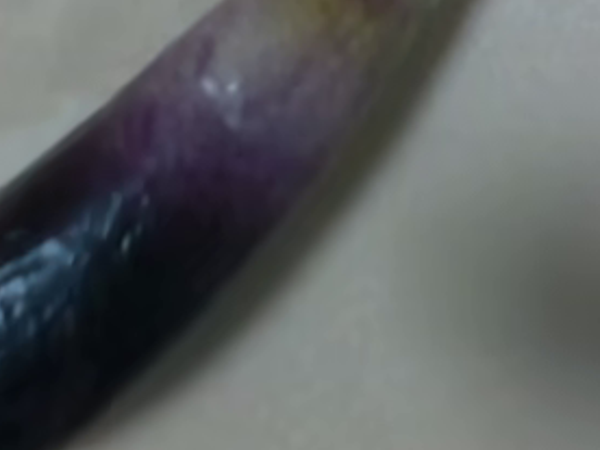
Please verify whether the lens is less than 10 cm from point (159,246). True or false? False
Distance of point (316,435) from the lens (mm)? It's about 272 mm away.
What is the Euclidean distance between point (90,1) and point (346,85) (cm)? Looks like 5.7 cm.
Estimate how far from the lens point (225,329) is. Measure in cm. It's 26.7 cm away.
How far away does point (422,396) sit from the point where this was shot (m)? The depth is 0.270 m.
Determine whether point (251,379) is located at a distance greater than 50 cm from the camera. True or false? False
